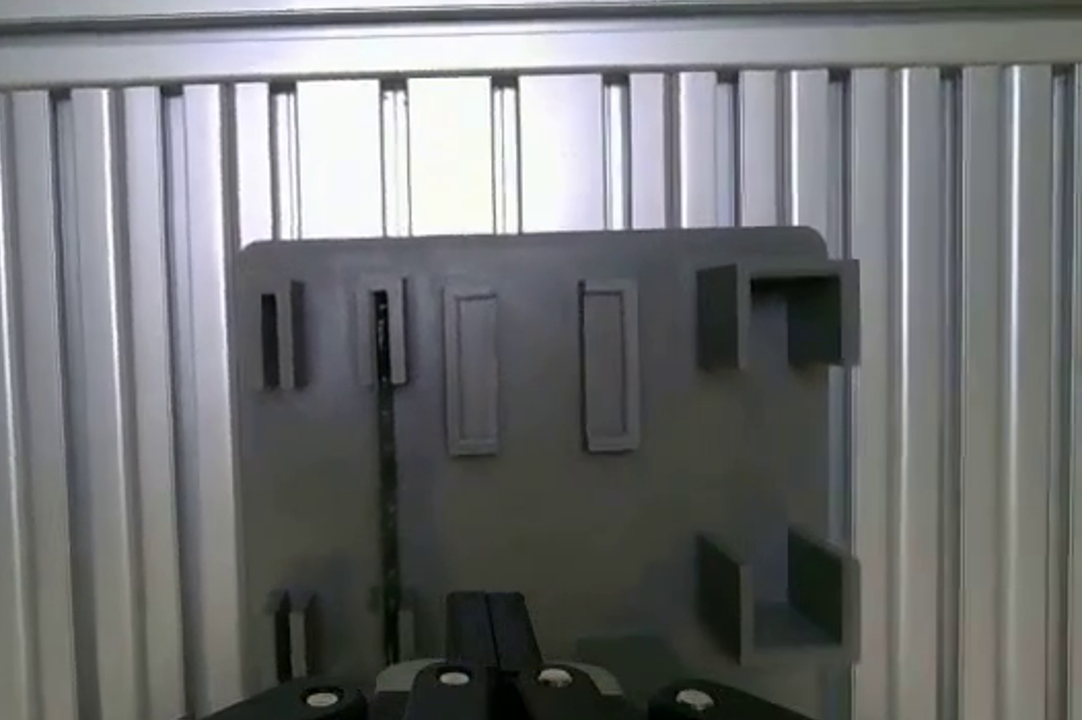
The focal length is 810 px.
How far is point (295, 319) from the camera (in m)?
0.265
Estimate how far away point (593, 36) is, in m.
0.287
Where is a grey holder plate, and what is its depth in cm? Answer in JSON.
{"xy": [611, 398], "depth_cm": 27.7}
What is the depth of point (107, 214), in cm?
28.9
